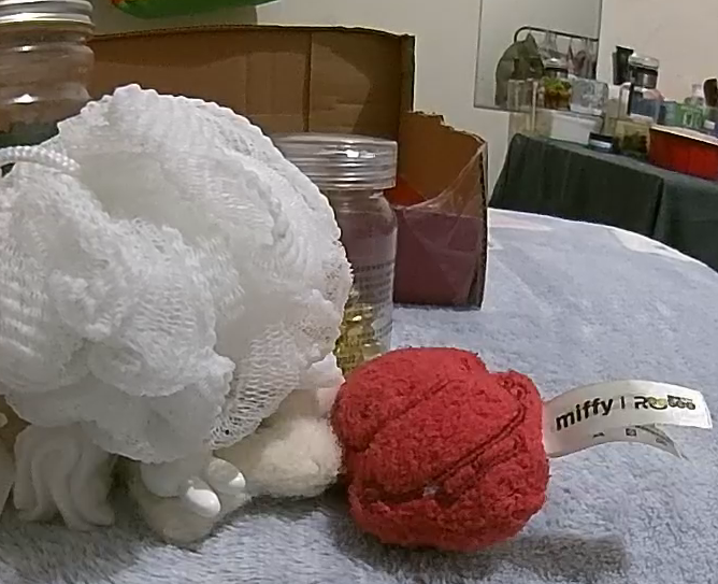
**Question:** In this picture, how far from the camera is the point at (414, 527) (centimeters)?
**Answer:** 12 cm

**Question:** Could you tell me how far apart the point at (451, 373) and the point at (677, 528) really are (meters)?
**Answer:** 0.07 m

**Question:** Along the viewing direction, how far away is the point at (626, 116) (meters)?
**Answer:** 1.28 m

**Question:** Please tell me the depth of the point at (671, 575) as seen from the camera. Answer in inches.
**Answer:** 5 in

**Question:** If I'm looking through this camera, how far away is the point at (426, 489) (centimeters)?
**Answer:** 12 cm

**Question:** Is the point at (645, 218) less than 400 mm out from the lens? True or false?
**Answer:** false

